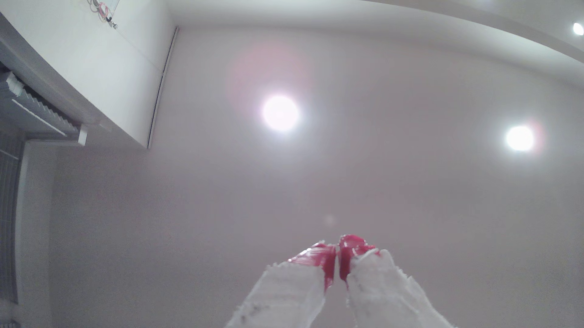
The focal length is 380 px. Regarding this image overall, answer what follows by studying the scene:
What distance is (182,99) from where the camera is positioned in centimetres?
159.7

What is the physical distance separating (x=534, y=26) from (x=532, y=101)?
431 millimetres

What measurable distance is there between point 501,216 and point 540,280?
46.8cm

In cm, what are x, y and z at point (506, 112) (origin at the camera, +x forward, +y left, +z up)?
(163.8, -101.2, 30.2)

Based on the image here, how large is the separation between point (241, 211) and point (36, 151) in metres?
1.137

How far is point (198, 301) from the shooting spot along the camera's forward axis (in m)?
1.450

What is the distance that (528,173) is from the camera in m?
1.585

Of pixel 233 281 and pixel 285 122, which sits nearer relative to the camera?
pixel 233 281

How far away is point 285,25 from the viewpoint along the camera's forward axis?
163.5 cm

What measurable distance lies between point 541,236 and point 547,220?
0.302 feet

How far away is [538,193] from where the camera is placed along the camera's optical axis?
157.1 cm

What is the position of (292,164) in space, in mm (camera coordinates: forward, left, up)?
(1558, 59, 30)

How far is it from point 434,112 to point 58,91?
154.6 cm

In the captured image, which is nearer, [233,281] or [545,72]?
[233,281]

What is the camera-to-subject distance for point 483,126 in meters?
1.617

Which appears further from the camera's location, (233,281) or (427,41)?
(427,41)

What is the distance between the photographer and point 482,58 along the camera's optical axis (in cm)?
168.9

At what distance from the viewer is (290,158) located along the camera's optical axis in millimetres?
1561

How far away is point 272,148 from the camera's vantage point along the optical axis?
1567 millimetres

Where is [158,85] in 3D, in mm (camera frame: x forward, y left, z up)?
(1524, 659, 386)

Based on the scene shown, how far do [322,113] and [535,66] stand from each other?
1258 millimetres
